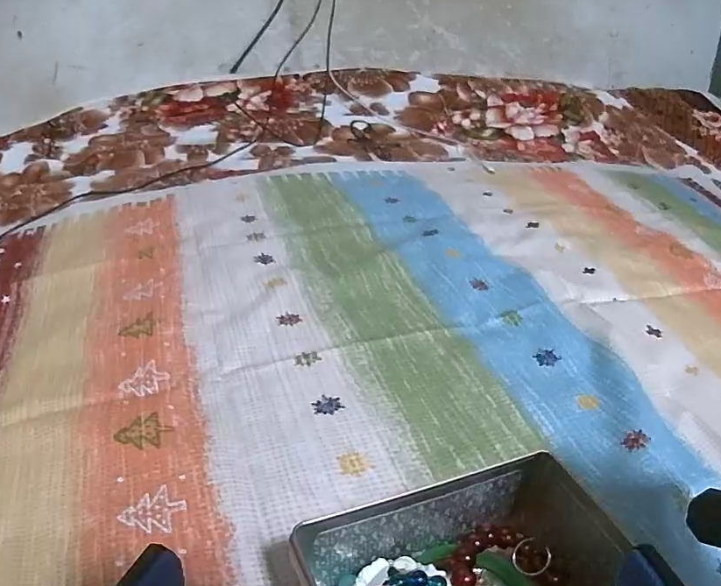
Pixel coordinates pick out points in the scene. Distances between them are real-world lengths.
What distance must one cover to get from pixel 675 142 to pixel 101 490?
1.304 metres

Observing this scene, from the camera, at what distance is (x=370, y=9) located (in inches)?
42.17

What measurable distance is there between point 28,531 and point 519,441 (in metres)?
0.332

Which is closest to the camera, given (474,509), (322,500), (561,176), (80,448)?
(474,509)

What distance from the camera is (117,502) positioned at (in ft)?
0.947

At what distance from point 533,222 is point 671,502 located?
449mm

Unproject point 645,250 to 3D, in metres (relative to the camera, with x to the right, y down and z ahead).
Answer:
(0.366, -0.069, 0.634)

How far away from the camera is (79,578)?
237mm

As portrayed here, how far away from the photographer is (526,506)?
0.880 ft

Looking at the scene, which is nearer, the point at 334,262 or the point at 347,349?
the point at 347,349

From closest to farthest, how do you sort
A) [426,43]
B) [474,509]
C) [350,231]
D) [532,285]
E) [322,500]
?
[474,509] → [322,500] → [532,285] → [350,231] → [426,43]

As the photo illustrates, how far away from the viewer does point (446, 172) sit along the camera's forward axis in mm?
822

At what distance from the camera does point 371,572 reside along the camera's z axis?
228 mm

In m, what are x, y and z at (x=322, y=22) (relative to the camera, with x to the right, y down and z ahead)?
(-0.088, -0.594, 1.066)

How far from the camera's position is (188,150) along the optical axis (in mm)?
862

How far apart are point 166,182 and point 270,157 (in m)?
0.173

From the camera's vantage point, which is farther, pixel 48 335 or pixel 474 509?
pixel 48 335

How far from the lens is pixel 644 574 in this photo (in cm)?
8.6

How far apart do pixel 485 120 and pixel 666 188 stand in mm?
379

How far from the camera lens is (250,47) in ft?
3.470

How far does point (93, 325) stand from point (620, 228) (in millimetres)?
663

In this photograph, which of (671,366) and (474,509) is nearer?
(474,509)

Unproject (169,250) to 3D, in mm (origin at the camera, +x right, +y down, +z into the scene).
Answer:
(-213, -53, 579)
